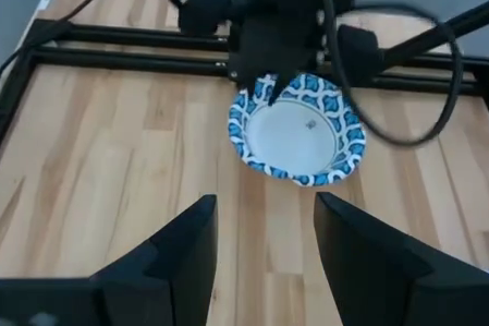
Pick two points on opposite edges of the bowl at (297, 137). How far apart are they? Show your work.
Physical size ≈ 17.9 cm
Opposite edges: (229, 130), (363, 130)
Size in pixels = 363 - 229 = 134 px
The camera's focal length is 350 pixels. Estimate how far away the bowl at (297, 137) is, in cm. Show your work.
Distance = focal length × physical size / size in pixels = 350 × 17.9 / 134 = 46.8 cm
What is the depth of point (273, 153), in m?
0.495
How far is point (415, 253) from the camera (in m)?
0.066
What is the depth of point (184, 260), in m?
0.065
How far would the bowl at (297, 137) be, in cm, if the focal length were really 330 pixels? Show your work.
Distance = focal length × physical size / size in pixels = 330 × 17.9 / 134 = 44.1 cm
